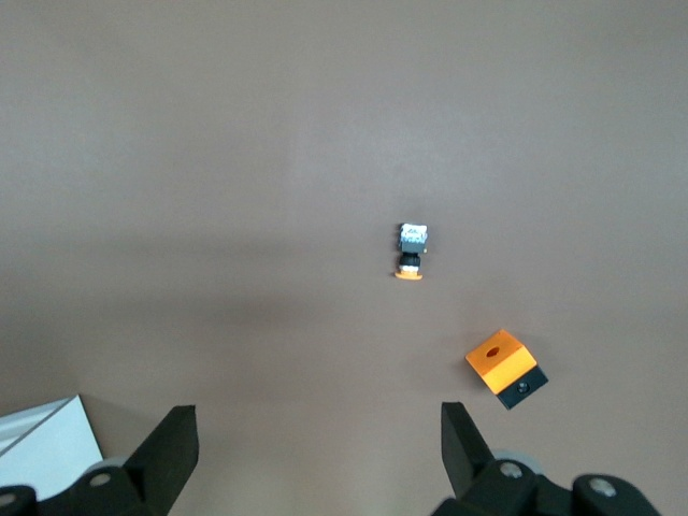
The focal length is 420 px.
Query: The spot at (602, 116) is how far from the camera in inches? Leave out the unit.
Result: 22.9
Query: Length of the straight line joining the spot at (602, 116) and the spot at (369, 83) in inches? Leave out the unit.
Result: 13.1
Query: depth from camera for the spot at (549, 371)
Give it in inches. Leave out the unit.
Result: 25.2
Query: distance camera the spot at (369, 83)
Give it in inches. Leave out the unit.
Result: 22.3
Query: Is the spot at (501, 17) out past 10 inches from the camera? Yes or no?
Result: Yes.
Query: If you measured straight from the spot at (549, 371) to the spot at (384, 37) with a ruler, what would you get in inches? Leave out the unit.
Result: 21.6
Query: I want to know how far the spot at (147, 87) is from the camera. Give it in inches. Leave out the unit.
Result: 22.1
